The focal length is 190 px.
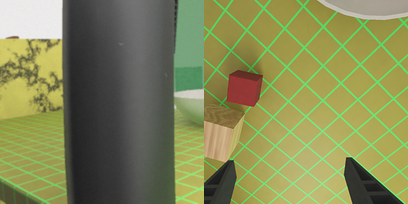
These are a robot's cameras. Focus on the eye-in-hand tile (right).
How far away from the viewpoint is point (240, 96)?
21.2cm

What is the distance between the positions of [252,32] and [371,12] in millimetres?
128

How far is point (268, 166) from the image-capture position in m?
0.28

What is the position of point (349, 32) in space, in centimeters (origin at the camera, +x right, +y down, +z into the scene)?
(4.9, -7.8, 22.2)

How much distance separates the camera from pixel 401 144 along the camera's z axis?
10.62 inches

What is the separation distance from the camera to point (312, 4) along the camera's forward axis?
212 mm

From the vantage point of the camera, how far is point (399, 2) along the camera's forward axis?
0.18 metres

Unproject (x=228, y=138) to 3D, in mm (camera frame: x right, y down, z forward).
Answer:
(-87, 41, 213)

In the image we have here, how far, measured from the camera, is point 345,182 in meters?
0.29

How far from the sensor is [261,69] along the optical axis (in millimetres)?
234

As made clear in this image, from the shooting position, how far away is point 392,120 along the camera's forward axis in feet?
0.85

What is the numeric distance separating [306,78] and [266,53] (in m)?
0.06

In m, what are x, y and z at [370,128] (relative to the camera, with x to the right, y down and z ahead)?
(0.085, 0.034, 0.261)

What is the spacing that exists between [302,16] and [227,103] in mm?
142

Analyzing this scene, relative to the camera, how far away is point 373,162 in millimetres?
279

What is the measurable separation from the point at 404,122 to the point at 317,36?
15.7cm
